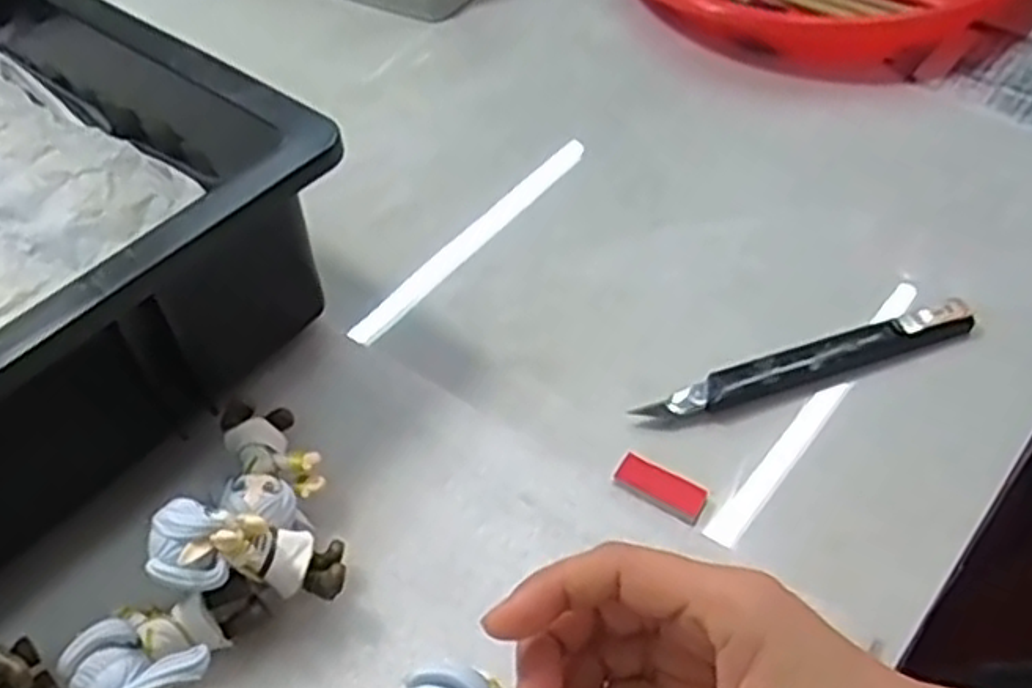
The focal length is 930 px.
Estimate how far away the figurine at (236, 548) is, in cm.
30.3
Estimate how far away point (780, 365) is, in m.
0.38
